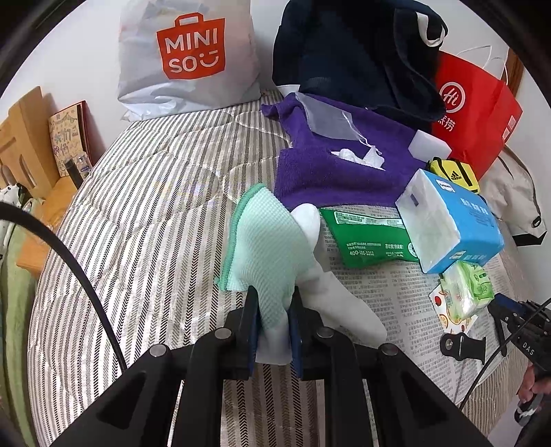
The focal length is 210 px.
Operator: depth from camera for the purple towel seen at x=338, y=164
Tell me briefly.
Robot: About 16.6 cm.
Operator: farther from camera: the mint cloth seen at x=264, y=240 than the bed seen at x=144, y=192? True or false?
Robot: False
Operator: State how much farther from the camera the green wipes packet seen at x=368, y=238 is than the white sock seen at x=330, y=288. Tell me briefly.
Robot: That's about 4.0 cm.
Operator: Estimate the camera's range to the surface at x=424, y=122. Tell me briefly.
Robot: Around 28.4 cm.
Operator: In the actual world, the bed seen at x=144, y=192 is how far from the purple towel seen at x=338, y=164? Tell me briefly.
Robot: Roughly 17.8 cm in a straight line.
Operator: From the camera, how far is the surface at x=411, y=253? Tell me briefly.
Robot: The depth is 17.3 cm.
